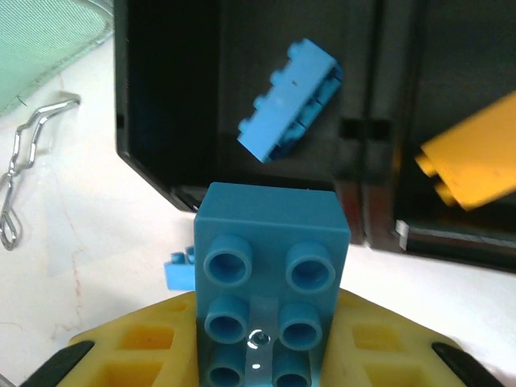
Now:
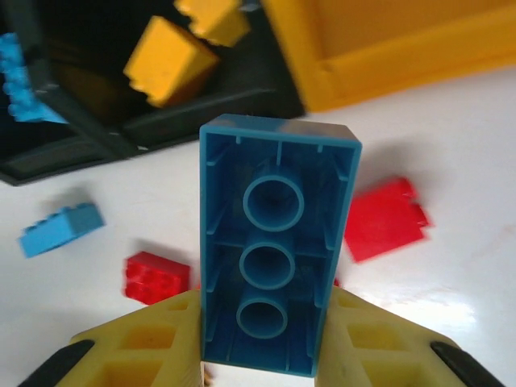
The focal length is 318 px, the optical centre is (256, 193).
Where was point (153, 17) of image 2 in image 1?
[449, 64]
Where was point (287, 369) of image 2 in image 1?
moved
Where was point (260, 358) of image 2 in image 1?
moved
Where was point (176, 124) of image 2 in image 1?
[491, 251]
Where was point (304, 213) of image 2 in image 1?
moved
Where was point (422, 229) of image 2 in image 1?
out of view
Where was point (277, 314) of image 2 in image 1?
moved
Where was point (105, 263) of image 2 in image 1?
hidden
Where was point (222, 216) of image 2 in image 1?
moved
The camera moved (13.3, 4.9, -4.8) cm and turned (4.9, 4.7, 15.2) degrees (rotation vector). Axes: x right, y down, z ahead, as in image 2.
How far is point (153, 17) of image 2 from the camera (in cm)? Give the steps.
Same point in image 1: (449, 64)
Lens distortion: small
Corrected for the turn = (449, 64) rotated by (-4.9, -4.7, -15.2) degrees = (376, 60)
Parallax in x = 376 − 153 = 223 px
Pixels from centre = 376 − 256 = 120 px
Depth = (focal length × move right − pixels from centre × move ahead) ÷ parallax = (318 × 13.3 − 120 × (-4.8)) ÷ 223 = (4229.4 − (-576)) ÷ 223 = 4805.4 ÷ 223 = 21.5 cm
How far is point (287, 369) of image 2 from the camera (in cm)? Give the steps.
Same point in image 1: it moved, so can't triangulate
Estimated depth ≈ 8.3 cm
